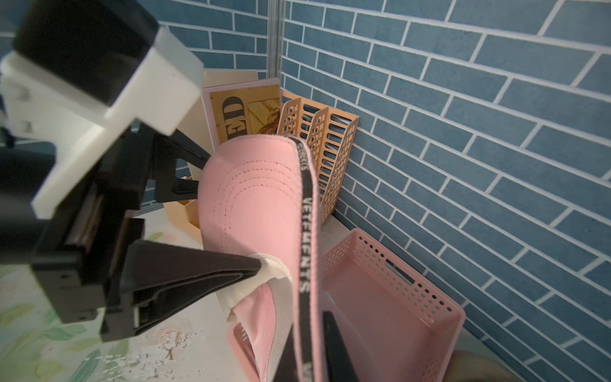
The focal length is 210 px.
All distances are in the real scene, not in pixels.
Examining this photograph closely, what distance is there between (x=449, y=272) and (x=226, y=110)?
1.889ft

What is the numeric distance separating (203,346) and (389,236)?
0.473 metres

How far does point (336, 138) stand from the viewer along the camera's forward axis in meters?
0.590

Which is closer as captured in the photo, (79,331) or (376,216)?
(79,331)

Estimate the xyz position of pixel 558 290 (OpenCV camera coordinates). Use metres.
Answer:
(0.407, 0.140, 0.347)

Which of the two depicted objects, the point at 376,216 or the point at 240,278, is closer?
the point at 240,278

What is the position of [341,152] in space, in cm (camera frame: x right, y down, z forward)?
(8.3, -10.4, 53.5)

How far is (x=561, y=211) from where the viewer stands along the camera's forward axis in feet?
1.057

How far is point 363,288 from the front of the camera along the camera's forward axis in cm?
49.6

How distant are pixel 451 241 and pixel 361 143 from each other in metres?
0.289

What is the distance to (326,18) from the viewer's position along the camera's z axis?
51.1cm

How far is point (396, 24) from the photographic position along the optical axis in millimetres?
409

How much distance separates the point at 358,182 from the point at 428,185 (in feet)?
0.592

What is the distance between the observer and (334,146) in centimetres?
60.5

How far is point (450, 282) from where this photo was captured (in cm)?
48.2

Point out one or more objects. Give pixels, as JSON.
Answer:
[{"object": "black band", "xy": [308, 212]}]

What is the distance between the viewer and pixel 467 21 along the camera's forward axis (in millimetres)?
342

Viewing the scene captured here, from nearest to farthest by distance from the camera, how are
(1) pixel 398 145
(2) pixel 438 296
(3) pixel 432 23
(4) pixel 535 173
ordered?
(4) pixel 535 173, (3) pixel 432 23, (2) pixel 438 296, (1) pixel 398 145
